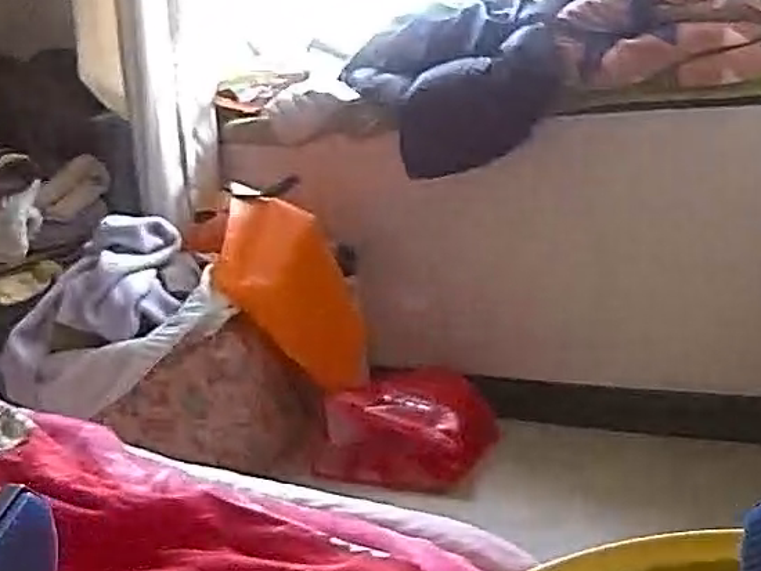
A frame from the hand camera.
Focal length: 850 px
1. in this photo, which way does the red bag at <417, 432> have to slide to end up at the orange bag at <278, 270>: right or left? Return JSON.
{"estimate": "left"}
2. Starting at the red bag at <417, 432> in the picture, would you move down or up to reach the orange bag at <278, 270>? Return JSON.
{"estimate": "up"}
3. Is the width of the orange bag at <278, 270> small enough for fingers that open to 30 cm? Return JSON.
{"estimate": true}
